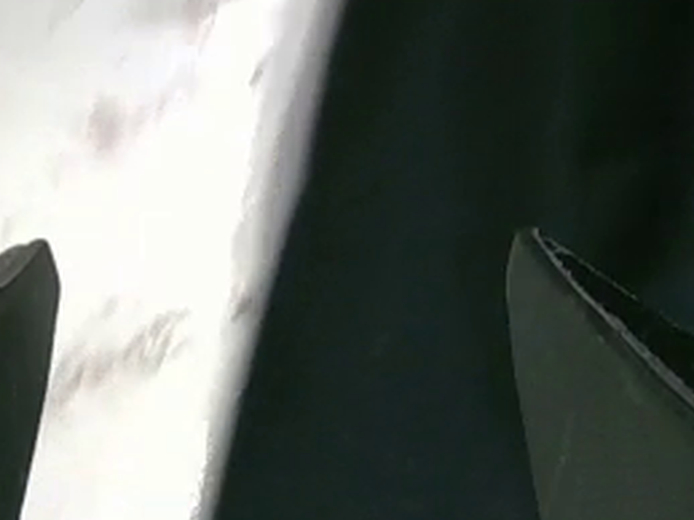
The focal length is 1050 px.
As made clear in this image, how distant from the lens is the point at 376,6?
0.207 metres

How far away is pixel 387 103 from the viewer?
8.61 inches

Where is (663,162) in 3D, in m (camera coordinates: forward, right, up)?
(0.252, 0.075, 0.024)

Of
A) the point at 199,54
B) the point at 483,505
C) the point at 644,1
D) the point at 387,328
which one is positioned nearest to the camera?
the point at 199,54

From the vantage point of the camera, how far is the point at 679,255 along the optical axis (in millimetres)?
266

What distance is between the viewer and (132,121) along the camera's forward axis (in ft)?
0.659

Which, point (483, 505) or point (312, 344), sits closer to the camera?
point (312, 344)

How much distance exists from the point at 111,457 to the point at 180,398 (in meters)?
0.021

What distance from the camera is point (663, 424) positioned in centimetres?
9.2

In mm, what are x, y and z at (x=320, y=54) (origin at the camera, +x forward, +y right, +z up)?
(208, -5, 41)

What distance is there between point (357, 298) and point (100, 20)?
0.089 metres

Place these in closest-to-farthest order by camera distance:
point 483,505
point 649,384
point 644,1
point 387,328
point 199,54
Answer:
1. point 649,384
2. point 199,54
3. point 644,1
4. point 387,328
5. point 483,505

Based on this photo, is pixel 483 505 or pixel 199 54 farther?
pixel 483 505

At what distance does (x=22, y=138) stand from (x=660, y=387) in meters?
0.138

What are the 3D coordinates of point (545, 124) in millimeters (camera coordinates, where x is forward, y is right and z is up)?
(235, 44, 30)

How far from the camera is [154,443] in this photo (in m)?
0.242

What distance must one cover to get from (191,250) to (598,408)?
0.414ft

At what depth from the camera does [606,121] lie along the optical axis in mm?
241

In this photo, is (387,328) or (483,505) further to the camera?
(483,505)

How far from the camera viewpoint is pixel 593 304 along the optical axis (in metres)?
0.117

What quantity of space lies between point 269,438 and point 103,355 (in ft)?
0.159

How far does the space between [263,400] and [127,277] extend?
1.92 inches

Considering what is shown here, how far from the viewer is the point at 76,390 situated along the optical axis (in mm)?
227
